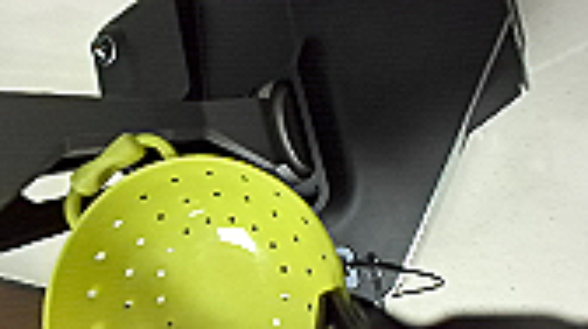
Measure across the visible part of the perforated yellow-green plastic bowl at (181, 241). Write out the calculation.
Real size ≈ 12.3 cm
Edge pixels: (71, 241), (327, 241)
Size in pixels = 327 - 71 = 256 px
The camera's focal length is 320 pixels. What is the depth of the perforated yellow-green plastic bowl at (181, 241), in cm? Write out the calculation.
Distance from the camera = focal length * real size / size in pixels = 320 * 12.3 / 256 = 15.4 cm
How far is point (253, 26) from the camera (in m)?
0.49
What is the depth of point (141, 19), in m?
0.54
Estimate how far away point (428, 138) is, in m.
0.35
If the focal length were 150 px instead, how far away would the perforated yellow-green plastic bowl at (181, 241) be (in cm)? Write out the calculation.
Distance from the camera = focal length * real size / size in pixels = 150 * 12.3 / 256 = 7.2 cm
